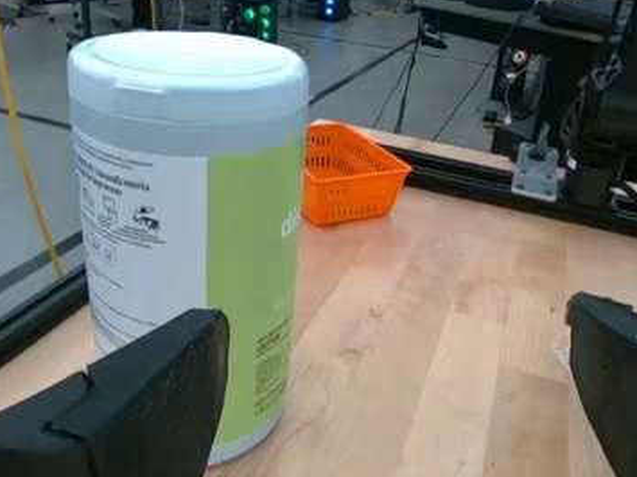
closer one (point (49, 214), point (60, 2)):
Point (49, 214)
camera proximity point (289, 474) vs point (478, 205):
Point (289, 474)
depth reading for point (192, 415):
8.8 cm
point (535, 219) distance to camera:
63.6 cm
